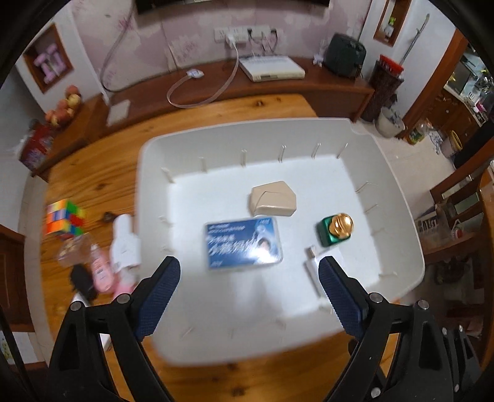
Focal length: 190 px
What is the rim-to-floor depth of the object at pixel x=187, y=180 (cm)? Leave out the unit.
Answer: 8.4
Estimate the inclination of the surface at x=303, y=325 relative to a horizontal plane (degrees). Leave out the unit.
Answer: 88
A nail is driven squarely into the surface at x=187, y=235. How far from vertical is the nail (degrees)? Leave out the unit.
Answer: 0
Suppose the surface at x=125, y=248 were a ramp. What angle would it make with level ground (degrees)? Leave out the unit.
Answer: 2
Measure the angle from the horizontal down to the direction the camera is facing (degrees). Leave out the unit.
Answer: 66
